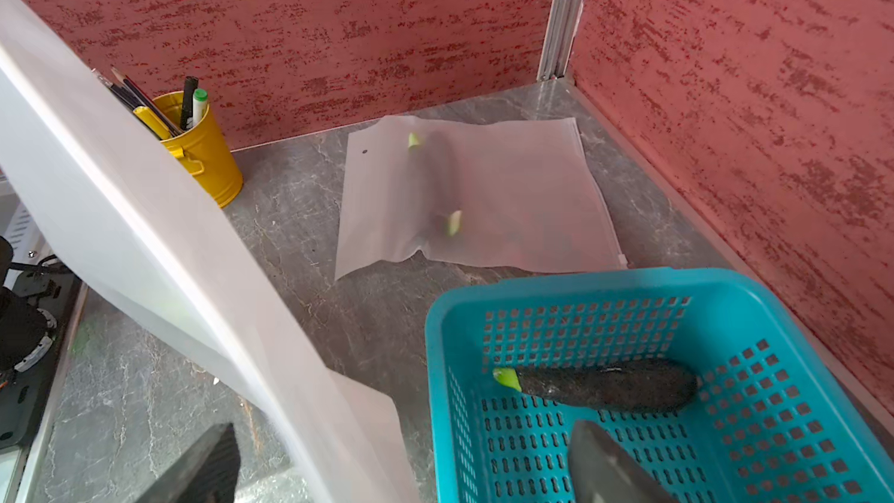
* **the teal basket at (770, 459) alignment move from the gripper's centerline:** right 26.2 cm, then down 18.4 cm
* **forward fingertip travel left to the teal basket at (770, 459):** 12.5 cm
